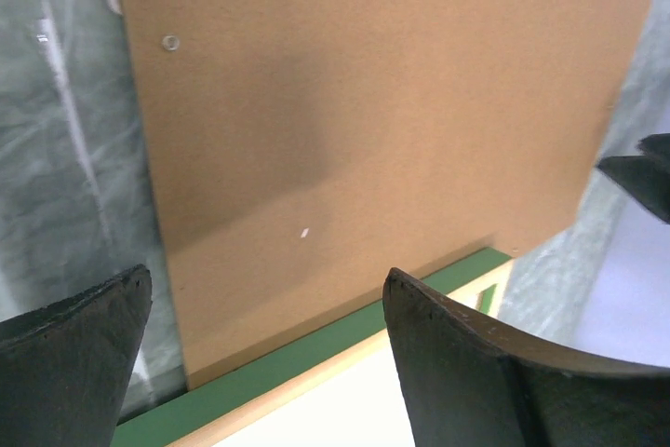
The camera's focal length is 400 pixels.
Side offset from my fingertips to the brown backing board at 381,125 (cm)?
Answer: Roughly 5.3 cm right for the brown backing board at 381,125.
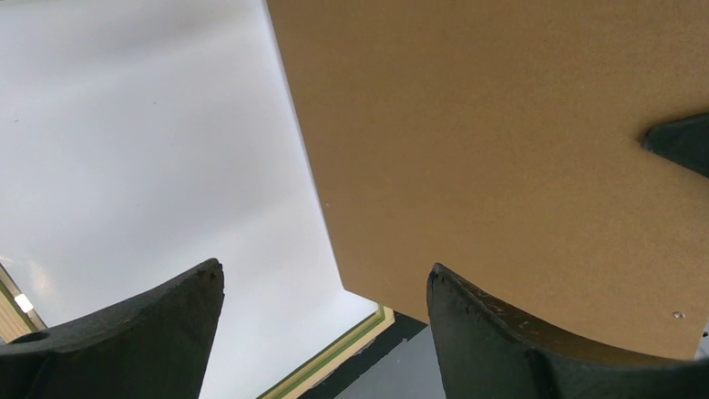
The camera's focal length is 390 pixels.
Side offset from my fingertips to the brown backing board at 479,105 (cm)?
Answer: Roughly 8.9 cm right for the brown backing board at 479,105.
